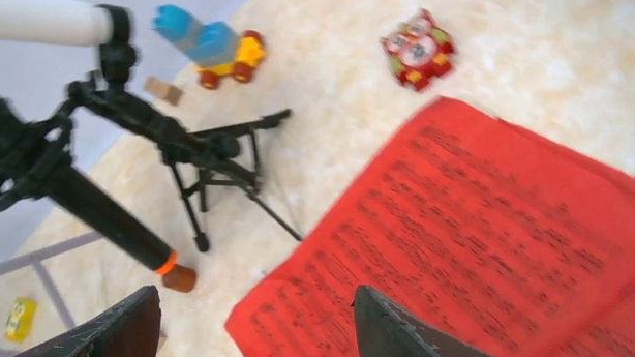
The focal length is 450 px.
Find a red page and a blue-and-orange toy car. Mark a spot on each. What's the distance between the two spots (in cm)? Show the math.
Red page: at (494, 234), depth ≈ 32.8 cm
Blue-and-orange toy car: at (227, 53), depth ≈ 55.8 cm
Gap across the image ≈ 31.4 cm
Depth gap = 55.8 - 32.8 = 23.0 cm
Distance = √(gap across the image² + depth gap²) = √(31.4² + 23.0²) = 38.9 cm
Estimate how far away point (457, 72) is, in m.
0.393
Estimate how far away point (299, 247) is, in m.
0.436
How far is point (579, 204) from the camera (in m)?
0.300
